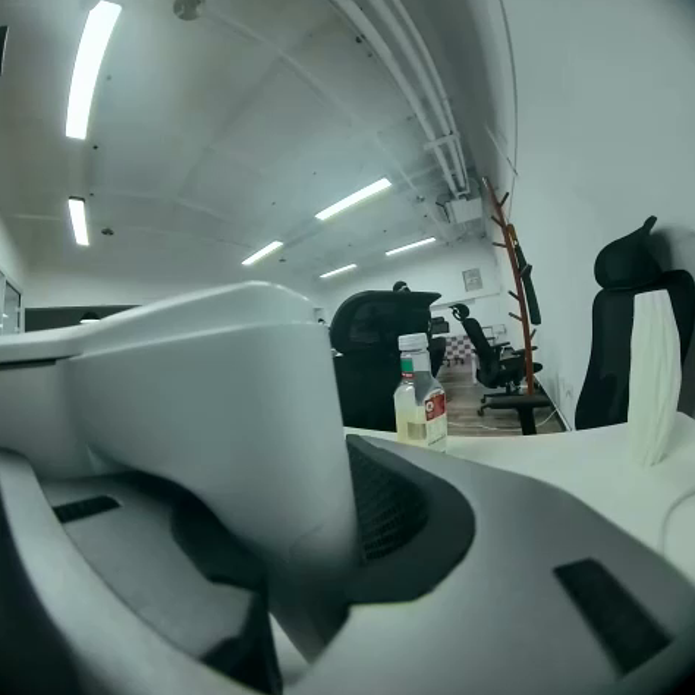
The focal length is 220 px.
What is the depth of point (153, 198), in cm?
292.9
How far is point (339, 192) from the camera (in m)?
3.77
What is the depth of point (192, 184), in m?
2.91
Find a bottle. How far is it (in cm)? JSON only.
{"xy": [421, 398], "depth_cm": 26.9}
